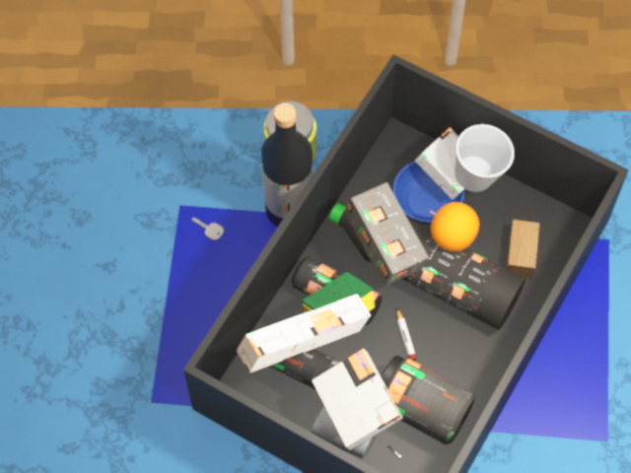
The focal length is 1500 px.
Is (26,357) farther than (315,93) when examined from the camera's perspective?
No

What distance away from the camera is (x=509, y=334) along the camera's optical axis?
2289 millimetres

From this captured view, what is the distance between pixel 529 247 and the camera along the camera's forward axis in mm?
2305

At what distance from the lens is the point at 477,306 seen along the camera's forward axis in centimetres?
223.9

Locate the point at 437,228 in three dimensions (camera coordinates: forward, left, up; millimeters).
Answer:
(2218, -180, 12)

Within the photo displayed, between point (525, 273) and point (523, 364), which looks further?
point (525, 273)

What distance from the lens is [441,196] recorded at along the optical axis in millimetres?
2388

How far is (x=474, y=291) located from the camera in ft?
7.326

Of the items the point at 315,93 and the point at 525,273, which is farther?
the point at 315,93

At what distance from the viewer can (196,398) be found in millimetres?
2177

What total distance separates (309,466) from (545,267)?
499mm

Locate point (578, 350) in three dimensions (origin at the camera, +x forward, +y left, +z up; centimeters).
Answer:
(228.1, -40.0, -17.3)

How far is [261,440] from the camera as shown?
2178mm

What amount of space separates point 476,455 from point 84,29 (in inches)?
69.54

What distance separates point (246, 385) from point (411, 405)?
10.23 inches

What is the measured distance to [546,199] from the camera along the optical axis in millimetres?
2389

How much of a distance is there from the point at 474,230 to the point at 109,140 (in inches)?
24.82
